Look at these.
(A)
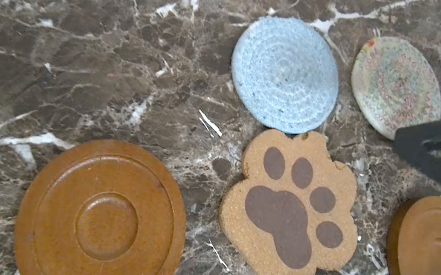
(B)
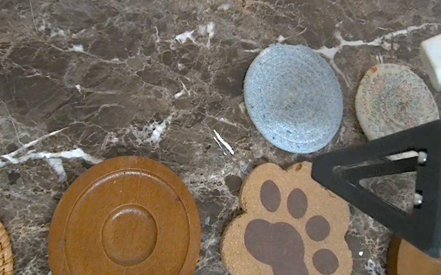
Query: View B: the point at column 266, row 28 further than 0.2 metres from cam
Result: Yes.
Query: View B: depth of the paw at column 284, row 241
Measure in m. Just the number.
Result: 0.279
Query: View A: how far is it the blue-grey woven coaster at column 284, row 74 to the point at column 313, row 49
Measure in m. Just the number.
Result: 0.044
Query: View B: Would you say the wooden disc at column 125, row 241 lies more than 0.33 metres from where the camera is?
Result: No.
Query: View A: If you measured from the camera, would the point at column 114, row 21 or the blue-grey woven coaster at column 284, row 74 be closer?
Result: point at column 114, row 21
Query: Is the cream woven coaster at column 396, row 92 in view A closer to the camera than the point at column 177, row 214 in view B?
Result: No.
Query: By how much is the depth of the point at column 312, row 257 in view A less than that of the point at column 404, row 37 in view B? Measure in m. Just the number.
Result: 0.140
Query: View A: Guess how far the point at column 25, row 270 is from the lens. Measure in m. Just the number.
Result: 0.190
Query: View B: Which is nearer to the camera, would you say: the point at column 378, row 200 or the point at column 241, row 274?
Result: point at column 378, row 200
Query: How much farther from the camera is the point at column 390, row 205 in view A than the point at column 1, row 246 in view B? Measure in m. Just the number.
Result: 0.102
